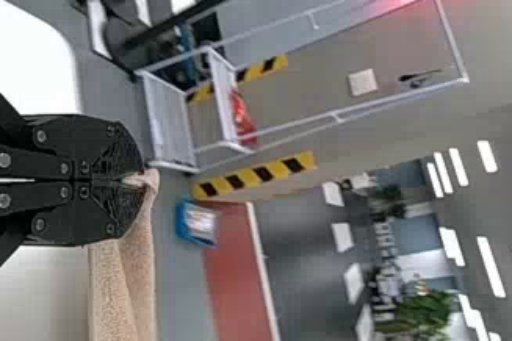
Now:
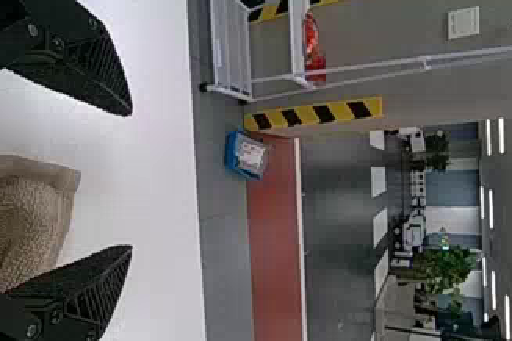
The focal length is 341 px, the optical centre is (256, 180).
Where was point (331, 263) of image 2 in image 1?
[307, 326]
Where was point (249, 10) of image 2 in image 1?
[185, 93]
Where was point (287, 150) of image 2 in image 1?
[240, 215]
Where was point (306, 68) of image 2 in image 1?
[238, 134]
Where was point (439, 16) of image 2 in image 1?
[343, 80]
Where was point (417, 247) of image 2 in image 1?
[395, 298]
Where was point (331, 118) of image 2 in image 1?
[269, 176]
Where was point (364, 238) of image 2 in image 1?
[338, 296]
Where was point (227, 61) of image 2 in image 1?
[168, 138]
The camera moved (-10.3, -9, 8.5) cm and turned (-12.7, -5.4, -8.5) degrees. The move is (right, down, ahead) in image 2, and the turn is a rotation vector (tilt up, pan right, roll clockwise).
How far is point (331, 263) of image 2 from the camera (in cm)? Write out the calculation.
In image 1: (307, 326)
Lens distortion: small
Corrected for the turn = (307, 326) rotated by (12.7, 5.4, 8.5) degrees = (320, 253)
Shift in x = 320 − 331 = -11 px
Pixels from centre = 320 − 256 = 64 px
Depth = (focal length × move right − pixels from centre × move ahead) ÷ shift = (341 × (-10.3) − 64 × 8.5) ÷ (-11) = (-3512.3 − 544) ÷ (-11) = -4056.3 ÷ (-11) = 368.8 cm
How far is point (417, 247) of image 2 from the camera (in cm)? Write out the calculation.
In image 1: (395, 298)
Lens distortion: small
Corrected for the turn = (395, 298) rotated by (12.7, 5.4, 8.5) degrees = (411, 242)
Shift in x = 411 − 417 = -6 px, too small to triangulate
Depth by eye ≈ 853.3 cm
